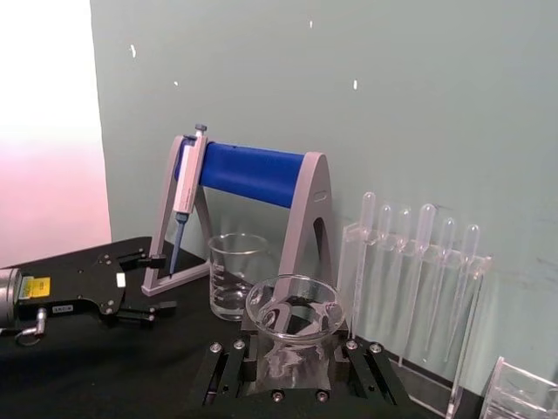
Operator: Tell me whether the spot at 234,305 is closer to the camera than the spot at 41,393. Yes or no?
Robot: no
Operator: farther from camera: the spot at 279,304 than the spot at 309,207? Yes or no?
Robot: no
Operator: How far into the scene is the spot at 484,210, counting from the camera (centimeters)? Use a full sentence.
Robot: Relative to the camera, the spot at 484,210 sits at a depth of 37.4 centimeters.
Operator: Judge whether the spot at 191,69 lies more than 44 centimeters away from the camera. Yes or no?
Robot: yes
